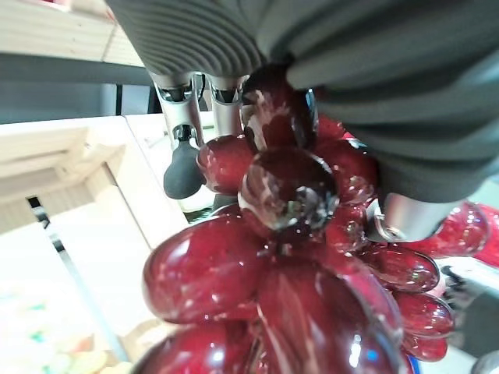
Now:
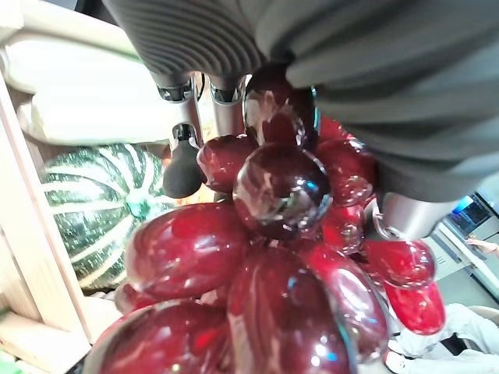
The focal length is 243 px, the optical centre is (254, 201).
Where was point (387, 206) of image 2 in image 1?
on the gripper
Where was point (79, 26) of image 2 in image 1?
hidden
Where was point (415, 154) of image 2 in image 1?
on the gripper
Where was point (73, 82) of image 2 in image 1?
hidden
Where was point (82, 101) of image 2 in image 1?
hidden
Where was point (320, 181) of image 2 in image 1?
on the gripper
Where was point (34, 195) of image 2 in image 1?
hidden
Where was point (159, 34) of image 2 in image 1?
on the gripper
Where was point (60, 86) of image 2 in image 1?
hidden
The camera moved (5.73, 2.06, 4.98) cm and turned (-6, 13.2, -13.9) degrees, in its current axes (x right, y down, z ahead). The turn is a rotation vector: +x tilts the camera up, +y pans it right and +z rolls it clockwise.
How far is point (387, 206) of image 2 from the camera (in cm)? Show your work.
Match in image 1: it moves with the camera, so can't triangulate
Estimated depth ~ 8.6 cm
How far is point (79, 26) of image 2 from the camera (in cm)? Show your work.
Match in image 1: hidden, so can't triangulate
Estimated depth ~ 29.2 cm
